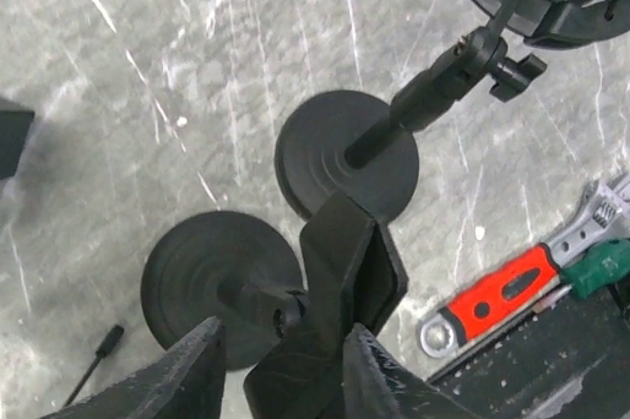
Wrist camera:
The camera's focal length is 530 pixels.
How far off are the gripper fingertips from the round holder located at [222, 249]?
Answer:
Close to 223 mm.
